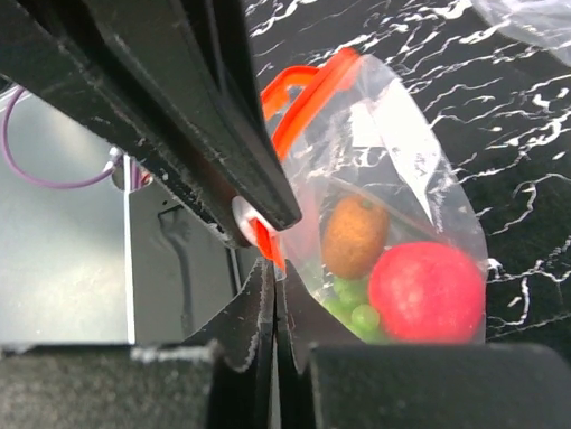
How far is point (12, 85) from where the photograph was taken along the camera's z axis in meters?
0.79

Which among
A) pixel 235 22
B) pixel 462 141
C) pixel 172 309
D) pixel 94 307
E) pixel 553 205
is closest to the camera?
pixel 235 22

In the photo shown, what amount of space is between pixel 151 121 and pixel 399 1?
1.724 feet

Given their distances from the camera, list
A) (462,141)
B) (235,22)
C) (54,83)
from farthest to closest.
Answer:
1. (462,141)
2. (235,22)
3. (54,83)

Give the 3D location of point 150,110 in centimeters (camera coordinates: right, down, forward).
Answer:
(-3.1, -2.4, 10.1)

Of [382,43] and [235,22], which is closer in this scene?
[235,22]

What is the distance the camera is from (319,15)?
576 millimetres

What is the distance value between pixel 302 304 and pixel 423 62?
454 mm

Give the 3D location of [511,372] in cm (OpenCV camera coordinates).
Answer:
(1.7, 1.2, 3.3)

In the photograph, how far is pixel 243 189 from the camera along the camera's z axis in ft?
0.35

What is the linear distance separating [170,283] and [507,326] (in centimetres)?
32.9

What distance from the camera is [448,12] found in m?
0.50

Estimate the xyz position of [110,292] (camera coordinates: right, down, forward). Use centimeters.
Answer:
(-20.3, 9.1, 50.4)

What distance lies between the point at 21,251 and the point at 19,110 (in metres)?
0.29

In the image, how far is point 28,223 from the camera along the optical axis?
24.03 inches

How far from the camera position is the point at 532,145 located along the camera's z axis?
0.40m

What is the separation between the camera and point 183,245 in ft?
1.61

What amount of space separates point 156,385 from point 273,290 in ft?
0.26

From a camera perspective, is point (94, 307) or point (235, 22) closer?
point (235, 22)

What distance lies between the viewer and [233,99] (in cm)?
10.5

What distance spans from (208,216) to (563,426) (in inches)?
3.66

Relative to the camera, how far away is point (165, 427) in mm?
30

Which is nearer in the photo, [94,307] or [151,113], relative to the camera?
[151,113]
